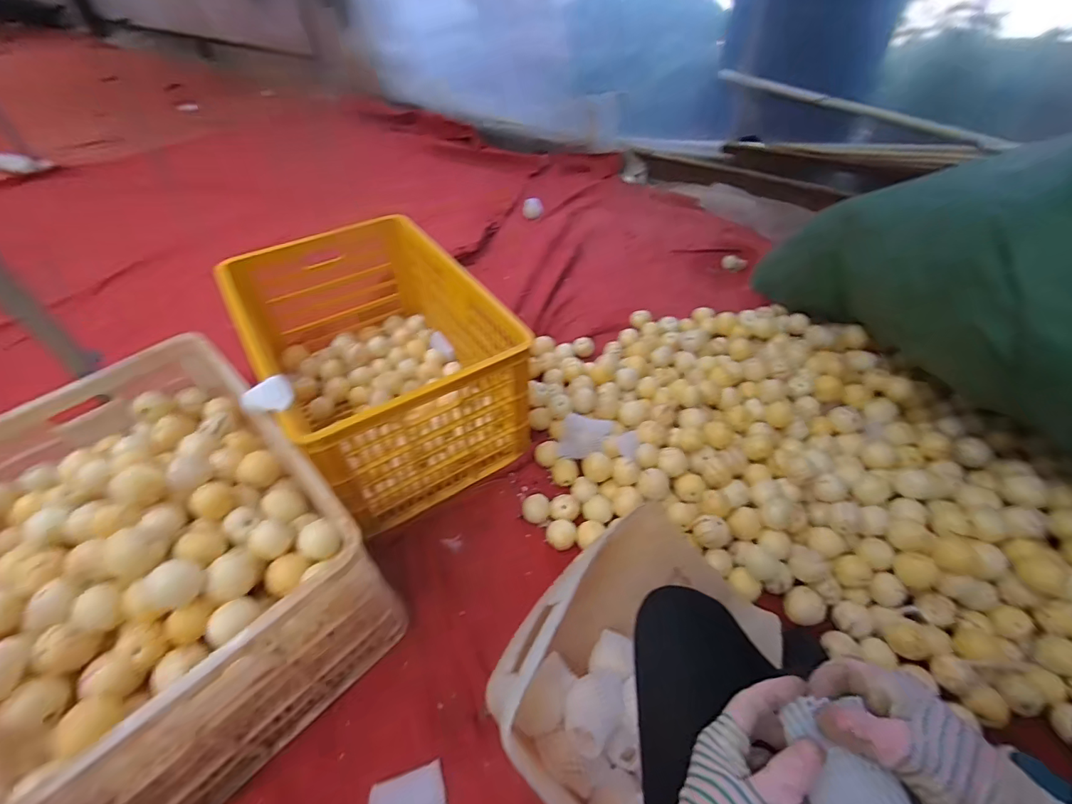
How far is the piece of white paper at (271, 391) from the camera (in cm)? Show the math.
Edges: (241, 397), (295, 397)
Actual size ≈ 8.1 cm
Size in pixels = 295 - 241 = 54 px
Focal length ≈ 470 px
Distance = focal length × actual size / size in pixels = 470 × 8.1 / 54 = 70.5 cm
